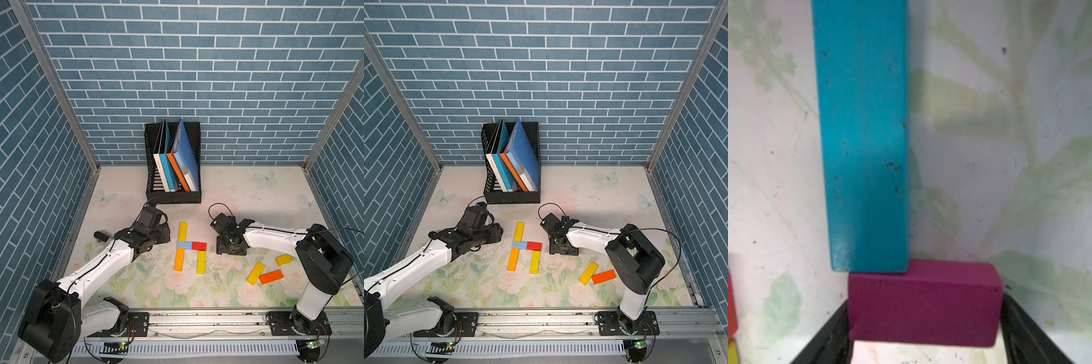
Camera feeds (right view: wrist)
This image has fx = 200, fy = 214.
[request] Estimate the left/right move needed to align the gripper with the long teal block at x=864, y=134.
[reply] Left by 0.8 inches.
[request] Is the short rectangular block at x=923, y=307 less than 2 inches from where the fingers end?
[1] Yes
[2] No
[reply] [1] Yes
[request] in gripper-cam coordinates, is the long teal block at x=864, y=134 an up move or a down move?
[1] down
[2] up
[reply] [2] up
